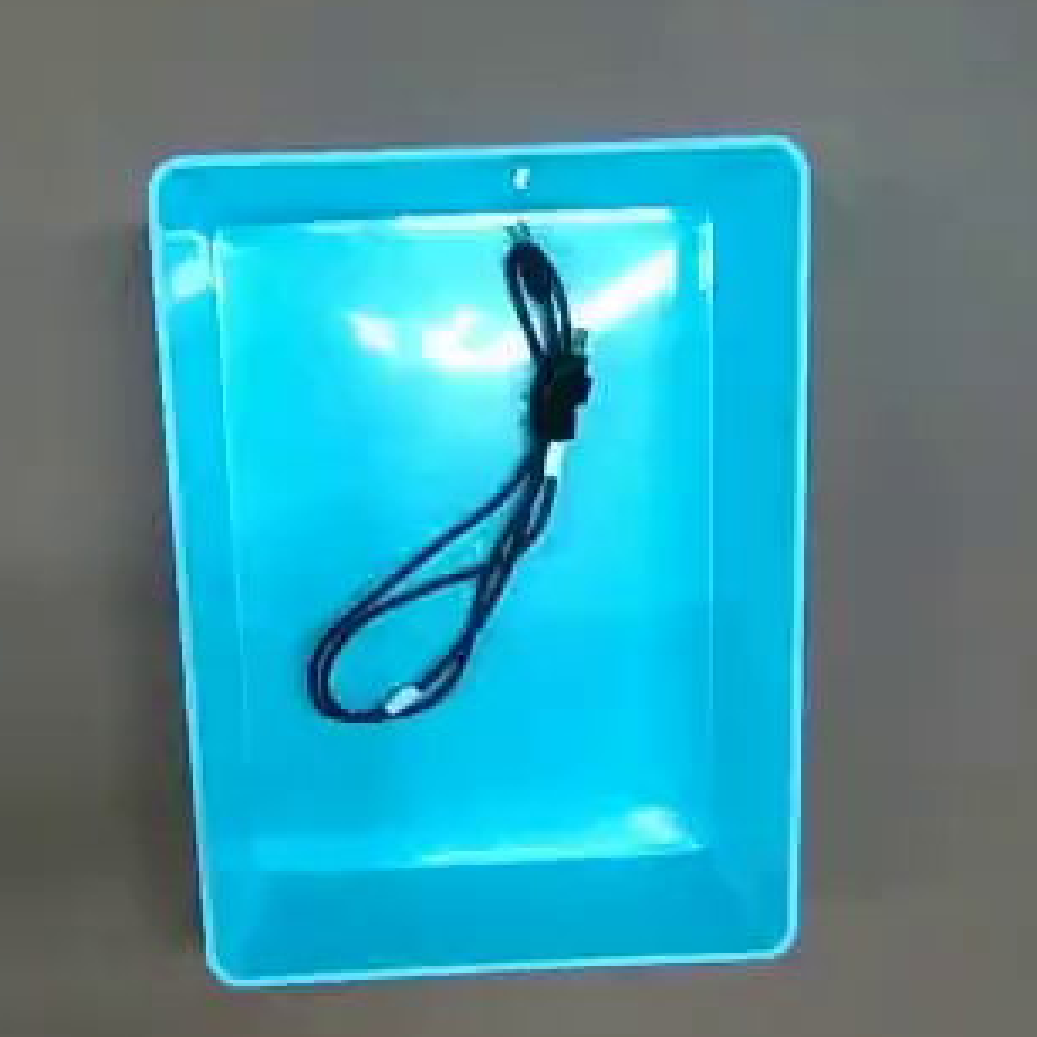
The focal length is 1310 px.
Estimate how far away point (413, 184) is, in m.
0.509
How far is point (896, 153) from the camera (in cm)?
57.1
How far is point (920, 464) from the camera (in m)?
0.598
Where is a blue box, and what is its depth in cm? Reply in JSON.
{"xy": [592, 808], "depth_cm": 62.4}
